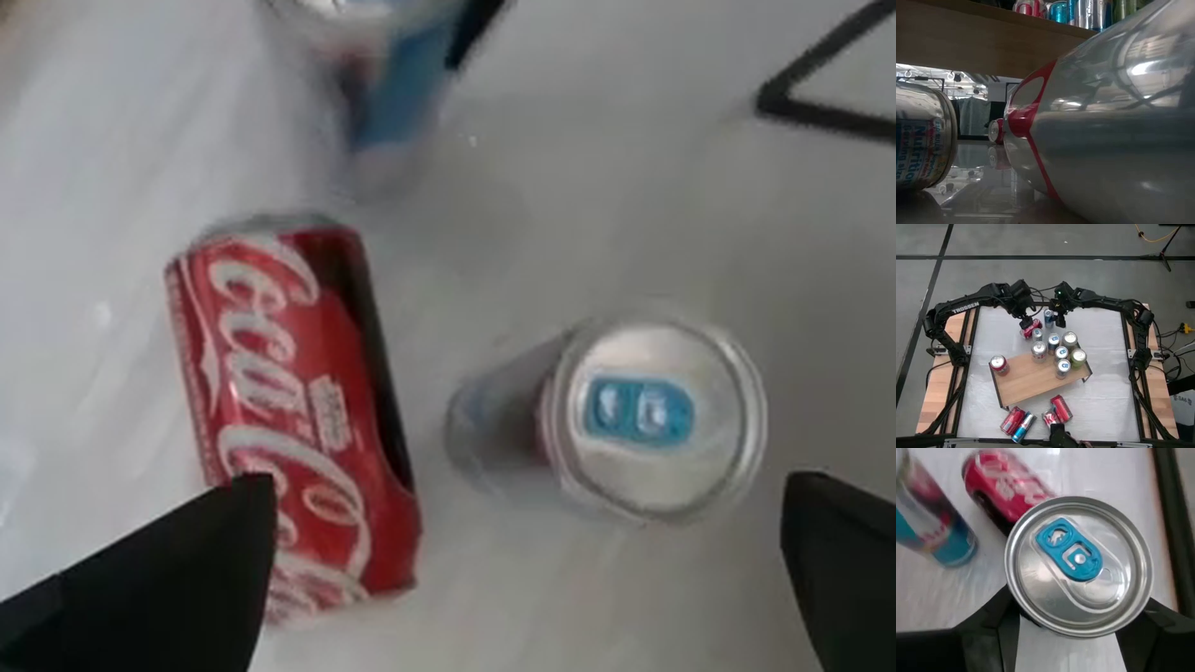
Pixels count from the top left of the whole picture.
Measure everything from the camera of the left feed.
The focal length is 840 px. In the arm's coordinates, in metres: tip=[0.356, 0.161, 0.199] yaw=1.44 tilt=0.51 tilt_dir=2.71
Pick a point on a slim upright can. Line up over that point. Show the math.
Slim upright can: at (637, 415)
Spot straight below the gripper: (403, 487)
Error right in the image ≈ 0.044 m
Error up in the image ≈ 0.017 m
Image right, in the arm's axes = (cos(yaw), sin(yaw)) = (cos(1.44), sin(1.44)) = (0.130, 0.991)
Image up, in the arm's axes = (-sin(yaw), cos(yaw)) = (-0.991, 0.130)
Move = error right × image right + error up × image up = 0.044 × (0.130, 0.991) + 0.017 × (-0.991, 0.130) = (-0.011, 0.046) m
Goal = tip + move = (0.356, 0.161) + (-0.011, 0.046) = (0.345, 0.207) m
Distance to move = √((-0.011)² + 0.046²) = 0.047 m
Lined up already (within 0.02 m)? 0.047 ≥ 0.02, so no
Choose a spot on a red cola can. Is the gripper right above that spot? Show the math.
Red cola can: at (289, 415)
Spot straight below the gripper: (403, 487)
Error right in the image ≈ -0.035 m
Error up in the image ≈ 0.021 m
Image right, in the arm's axes = (cos(yaw), sin(yaw)) = (cos(1.44), sin(1.44)) = (0.130, 0.991)
Image up, in the arm's axes = (-sin(yaw), cos(yaw)) = (-0.991, 0.130)
Move = error right × image right + error up × image up = -0.035 × (0.130, 0.991) + 0.021 × (-0.991, 0.130) = (-0.025, -0.032) m
Goal = tip + move = (0.356, 0.161) + (-0.025, -0.032) = (0.331, 0.129) m
Distance to move = √((-0.025)² + (-0.032)²) = 0.041 m
Lined up (within 0.02 m)? 0.041 ≥ 0.02, so no
